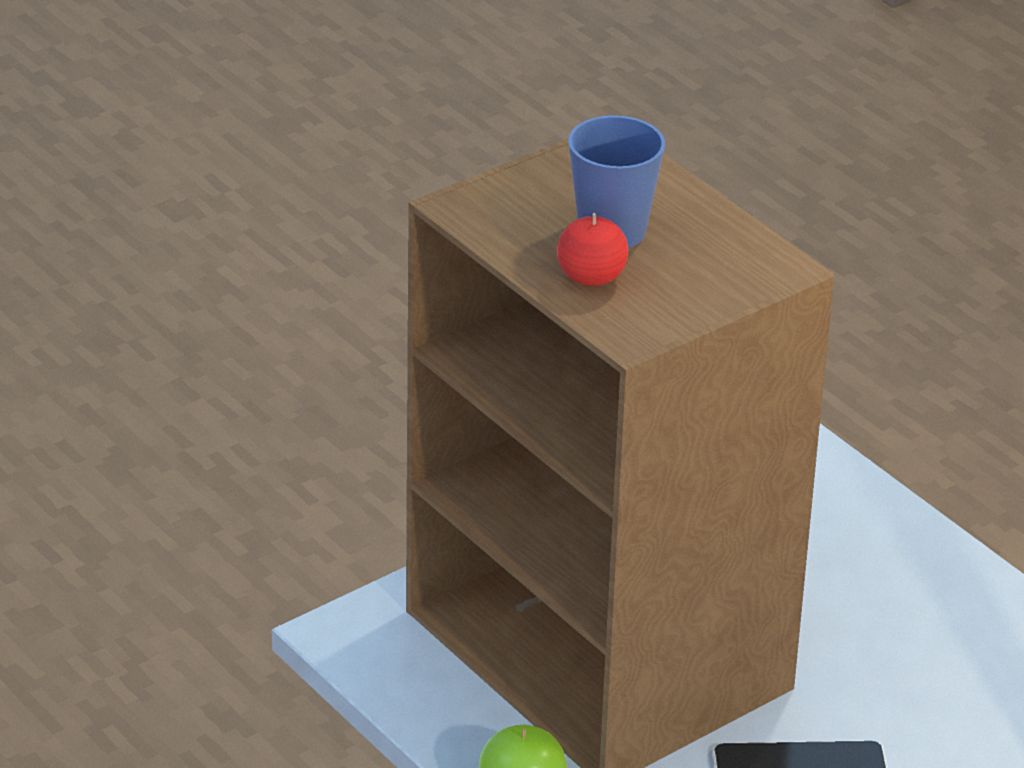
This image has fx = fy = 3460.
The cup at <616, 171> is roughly 0.07 m across.
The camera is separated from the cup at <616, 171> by 2.93 m.
